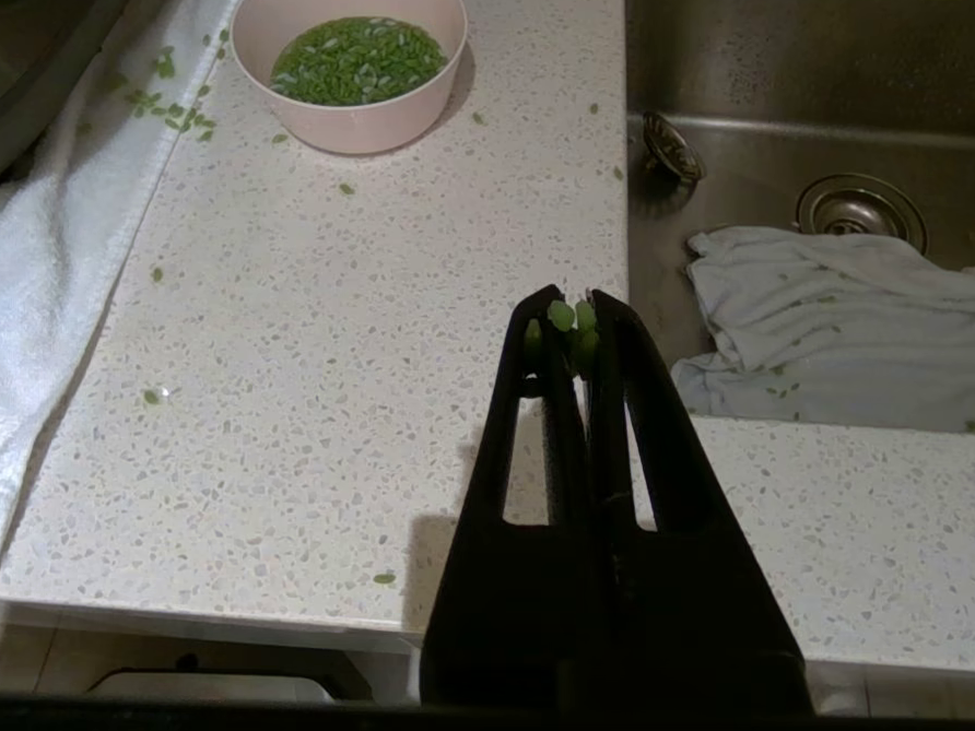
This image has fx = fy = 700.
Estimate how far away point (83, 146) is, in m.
0.386
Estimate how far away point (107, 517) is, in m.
0.307
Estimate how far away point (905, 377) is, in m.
0.566
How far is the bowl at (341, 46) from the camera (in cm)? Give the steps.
Real size ≈ 12.5 cm
Endpoints: (235, 16), (454, 78)
Size in pixels = √((454 - 235)² + (78 - 16)²) = 228 px
Distance from the camera = focal length × real size / size in pixels = 700 × 12.5 / 228 = 38.4 cm
